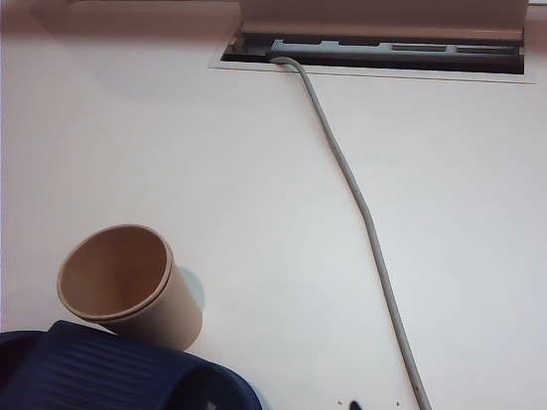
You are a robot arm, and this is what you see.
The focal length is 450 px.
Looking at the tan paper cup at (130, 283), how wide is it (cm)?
Around 7.2 cm

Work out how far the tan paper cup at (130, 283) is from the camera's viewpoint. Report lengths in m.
Around 0.358 m

